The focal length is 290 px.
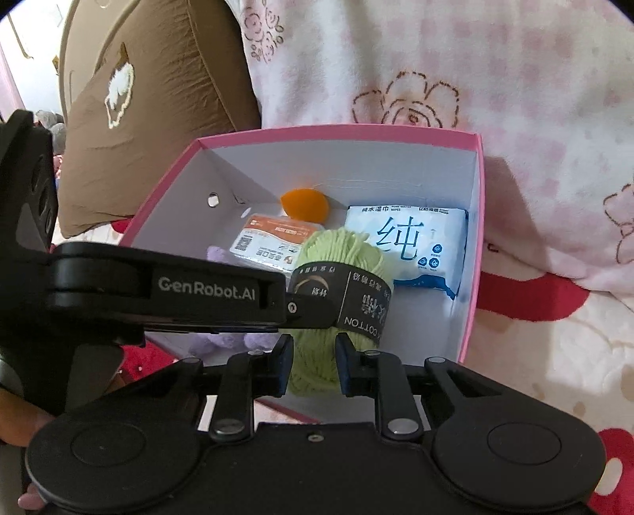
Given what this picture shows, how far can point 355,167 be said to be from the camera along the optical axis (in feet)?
0.810

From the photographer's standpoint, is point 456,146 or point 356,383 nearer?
point 356,383

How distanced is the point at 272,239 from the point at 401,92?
0.175 meters

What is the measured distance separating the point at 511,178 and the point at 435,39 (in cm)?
12.3

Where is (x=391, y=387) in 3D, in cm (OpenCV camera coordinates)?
(2.1, 3.0, 7.4)

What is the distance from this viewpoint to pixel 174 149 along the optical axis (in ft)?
1.099

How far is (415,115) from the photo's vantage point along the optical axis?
0.204 m

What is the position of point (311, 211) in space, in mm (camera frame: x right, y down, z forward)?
(-4, -62, 284)

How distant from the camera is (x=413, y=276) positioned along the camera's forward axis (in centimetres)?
22.3

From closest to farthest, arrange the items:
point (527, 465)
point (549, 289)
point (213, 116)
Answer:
point (527, 465)
point (549, 289)
point (213, 116)

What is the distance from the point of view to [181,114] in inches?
11.79

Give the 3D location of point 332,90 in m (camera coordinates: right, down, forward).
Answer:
(0.015, -0.163, 0.224)

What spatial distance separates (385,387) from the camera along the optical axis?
0.075 m

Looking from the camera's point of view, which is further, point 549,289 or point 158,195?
point 158,195

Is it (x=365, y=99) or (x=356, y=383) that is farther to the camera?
(x=365, y=99)

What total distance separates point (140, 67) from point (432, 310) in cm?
44.9

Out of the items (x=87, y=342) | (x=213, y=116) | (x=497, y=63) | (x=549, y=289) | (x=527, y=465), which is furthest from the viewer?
(x=213, y=116)

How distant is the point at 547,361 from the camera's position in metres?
0.170

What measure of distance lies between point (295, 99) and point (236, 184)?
129mm

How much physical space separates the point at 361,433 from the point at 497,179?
0.221m

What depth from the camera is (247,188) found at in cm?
33.7

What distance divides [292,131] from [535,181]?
0.205 m

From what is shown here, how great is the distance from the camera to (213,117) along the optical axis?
304mm
